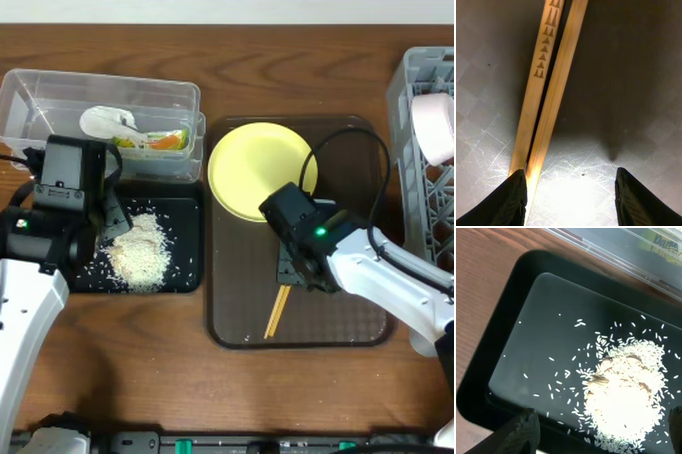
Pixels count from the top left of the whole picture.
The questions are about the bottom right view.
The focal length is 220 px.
fingertip-to-black tray at (x=485, y=360) lateral offset (cm; positive means left):
13.2
gripper advance to level with the black tray at (x=485, y=360) (cm):
14.3
